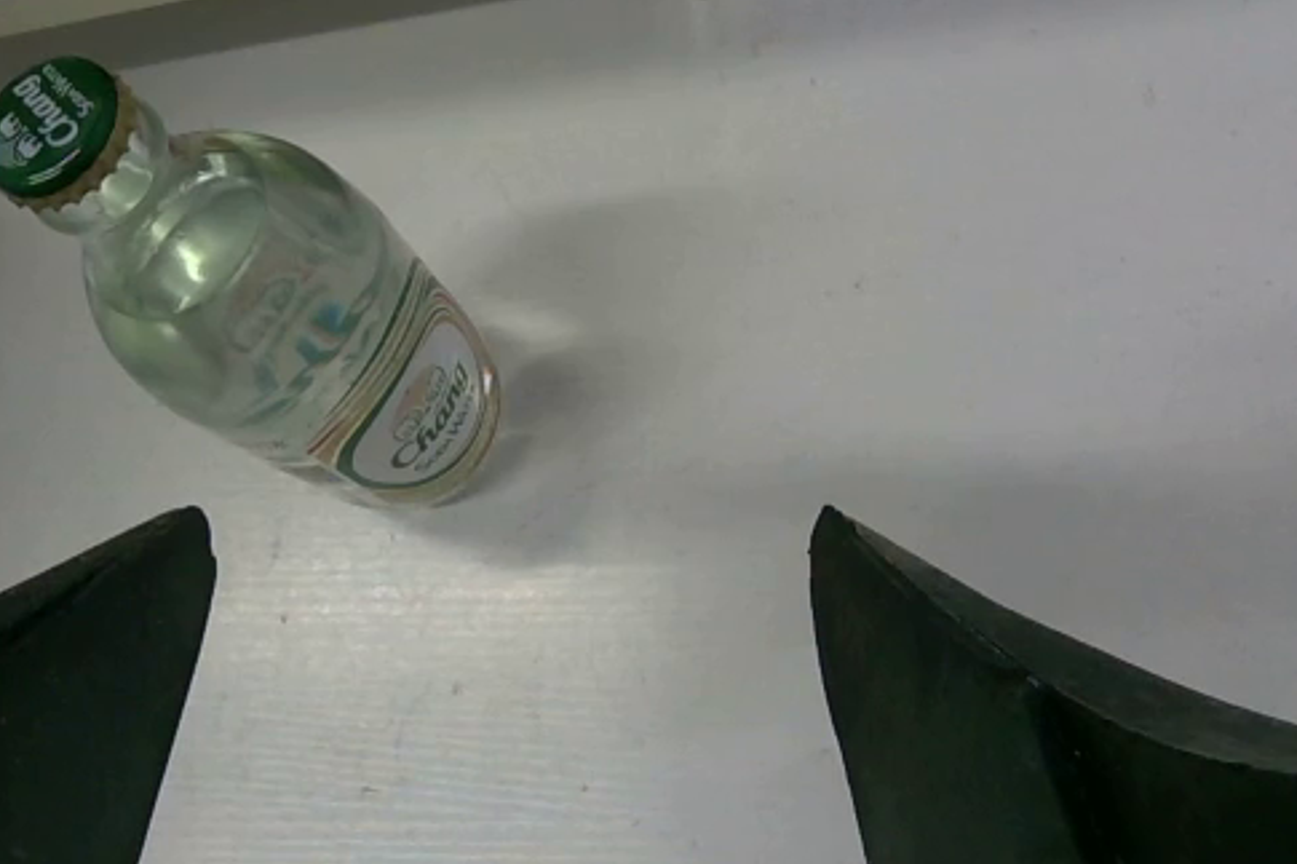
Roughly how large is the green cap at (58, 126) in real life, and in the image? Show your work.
Real size ≈ 2.6 cm
Edge pixels: (2, 192), (105, 72)
Size in pixels = √((105 - 2)² + (192 - 72)²) = 158 px
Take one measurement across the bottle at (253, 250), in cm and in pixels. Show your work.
Real size ≈ 5.9 cm
Edge pixels: (172, 407), (305, 153)
Size in pixels = √((305 - 172)² + (407 - 153)²) = 287 px
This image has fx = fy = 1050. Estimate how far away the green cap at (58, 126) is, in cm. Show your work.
Depth = focal length × real size / size in pixels = 1050 × 2.6 / 158 = 17.3 cm
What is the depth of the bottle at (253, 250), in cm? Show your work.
Depth = focal length × real size / size in pixels = 1050 × 5.9 / 287 = 21.6 cm
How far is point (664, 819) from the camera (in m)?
0.27
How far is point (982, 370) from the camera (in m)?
0.28
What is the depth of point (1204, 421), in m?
0.27
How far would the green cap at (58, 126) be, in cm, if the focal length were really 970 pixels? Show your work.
Depth = focal length × real size / size in pixels = 970 × 2.6 / 158 = 16.0 cm
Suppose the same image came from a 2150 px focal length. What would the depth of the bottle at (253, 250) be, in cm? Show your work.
Depth = focal length × real size / size in pixels = 2150 × 5.9 / 287 = 44.2 cm
